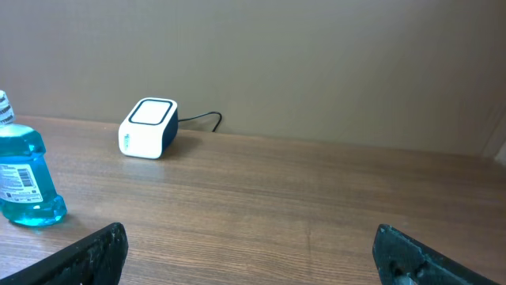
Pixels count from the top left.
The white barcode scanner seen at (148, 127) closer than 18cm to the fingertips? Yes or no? No.
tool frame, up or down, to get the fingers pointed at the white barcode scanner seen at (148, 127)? Down.
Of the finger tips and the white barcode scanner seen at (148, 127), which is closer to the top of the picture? The white barcode scanner seen at (148, 127).
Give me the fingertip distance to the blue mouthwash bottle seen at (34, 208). 35.9cm.
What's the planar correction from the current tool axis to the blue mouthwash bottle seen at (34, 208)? Left by 27.5cm, then down by 14.0cm.
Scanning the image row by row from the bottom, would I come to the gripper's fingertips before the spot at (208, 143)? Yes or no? Yes.
